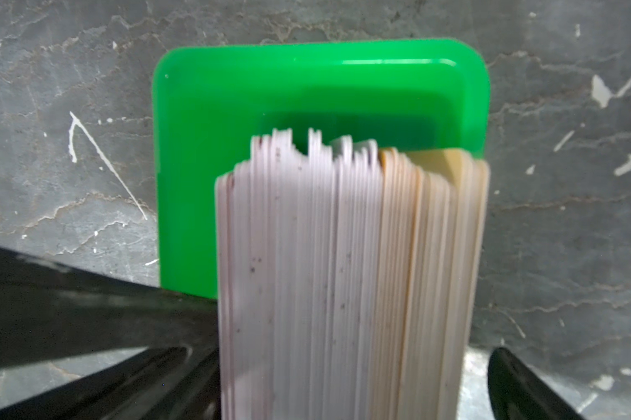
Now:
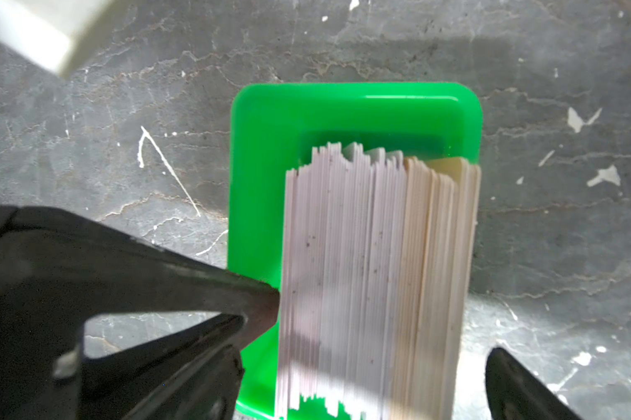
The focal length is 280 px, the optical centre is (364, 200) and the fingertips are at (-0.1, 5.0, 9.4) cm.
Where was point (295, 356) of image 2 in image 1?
[243, 414]
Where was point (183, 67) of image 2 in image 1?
[113, 37]
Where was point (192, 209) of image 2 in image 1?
[137, 211]
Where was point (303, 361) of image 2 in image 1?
[254, 419]
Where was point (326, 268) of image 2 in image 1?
[277, 302]
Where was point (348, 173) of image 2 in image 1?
[302, 172]
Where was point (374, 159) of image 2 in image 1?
[337, 152]
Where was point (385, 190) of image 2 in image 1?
[353, 196]
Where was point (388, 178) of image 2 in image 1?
[356, 179]
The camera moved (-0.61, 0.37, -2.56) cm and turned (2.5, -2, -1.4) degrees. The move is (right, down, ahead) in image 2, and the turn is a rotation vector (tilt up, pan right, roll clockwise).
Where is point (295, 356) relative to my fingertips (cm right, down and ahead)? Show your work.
Same point in image 1: (243, 414)
Lens distortion: small
Corrected for the turn = (243, 414) rotated by (-2.5, 2, 1.4) degrees = (245, 428)
Shift in y = 428 - 356 = 72 px
Pixels from centre = 428 - 200 = 228 px
Depth = (focal length × move down - pixels from centre × move ahead) / shift = (280 × 0.37 - 228 × (-2.56)) / 72 = (103.6 - (-583.68)) / 72 = 687.28 / 72 = 9.5 cm
Right of the camera ≈ -2.3 cm
Down from the camera ≈ 5.0 cm
Offset = (right, down, depth) - fingertips = (-2.3, 5.0, 9.5) - (-0.1, 5.0, 9.4) = (-2.2, 0.0, 0.1) cm
Between the fingers? maybe
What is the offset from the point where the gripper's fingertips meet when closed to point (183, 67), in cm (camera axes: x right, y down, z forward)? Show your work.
Same point in image 1: (113, 37)
Lens distortion: small
Corrected for the turn = (113, 37) rotated by (-2.5, 2, 1.4) degrees = (139, 52)
Shift in x = 139 - 183 = -44 px
Pixels from centre = 139 - 364 = -225 px
Depth = (focal length × move right - pixels from centre × move ahead) / shift = (280 × (-0.61) - (-225) × (-2.56)) / (-44) = (-170.8 - 576) / (-44) = -746.8 / (-44) = 17.0 cm
Right of the camera ≈ -11.0 cm
Down from the camera ≈ -7.6 cm
Offset = (right, down, depth) - fingertips = (-11.0, -7.6, 17.0) - (-0.1, 5.0, 9.4) = (-10.9, -12.6, 7.6) cm
Between the fingers? no
